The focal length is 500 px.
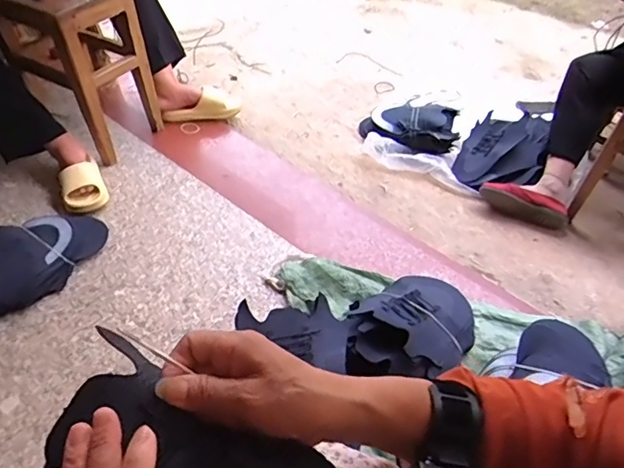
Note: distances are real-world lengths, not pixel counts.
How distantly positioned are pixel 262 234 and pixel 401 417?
35.37 inches

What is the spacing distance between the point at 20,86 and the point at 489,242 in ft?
4.154

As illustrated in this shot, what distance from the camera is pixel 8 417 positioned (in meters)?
0.895

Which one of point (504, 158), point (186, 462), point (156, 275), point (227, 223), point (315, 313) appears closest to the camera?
point (186, 462)

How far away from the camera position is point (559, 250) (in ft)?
4.136

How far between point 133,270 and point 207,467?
2.888 ft

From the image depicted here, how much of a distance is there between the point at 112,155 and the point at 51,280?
422 millimetres

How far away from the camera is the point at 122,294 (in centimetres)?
106.8

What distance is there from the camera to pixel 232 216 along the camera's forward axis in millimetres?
1248

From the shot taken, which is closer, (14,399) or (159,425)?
(159,425)

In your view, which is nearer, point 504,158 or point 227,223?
point 227,223

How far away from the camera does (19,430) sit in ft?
2.884

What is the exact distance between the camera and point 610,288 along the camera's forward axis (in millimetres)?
1172

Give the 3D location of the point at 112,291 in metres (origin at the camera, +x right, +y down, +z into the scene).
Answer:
(-0.429, 0.123, 1.076)

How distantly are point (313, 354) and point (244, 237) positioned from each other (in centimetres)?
45.3

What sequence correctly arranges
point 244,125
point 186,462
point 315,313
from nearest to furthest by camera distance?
1. point 186,462
2. point 315,313
3. point 244,125

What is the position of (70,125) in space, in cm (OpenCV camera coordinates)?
(-72.7, -32.8, 150.6)

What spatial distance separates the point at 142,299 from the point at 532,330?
0.779 m

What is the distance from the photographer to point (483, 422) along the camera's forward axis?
34.6cm

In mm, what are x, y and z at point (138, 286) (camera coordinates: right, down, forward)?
(-378, 113, 1088)

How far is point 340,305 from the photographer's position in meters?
1.042

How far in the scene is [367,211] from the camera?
130.3 centimetres

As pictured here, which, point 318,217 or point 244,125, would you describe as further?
point 244,125
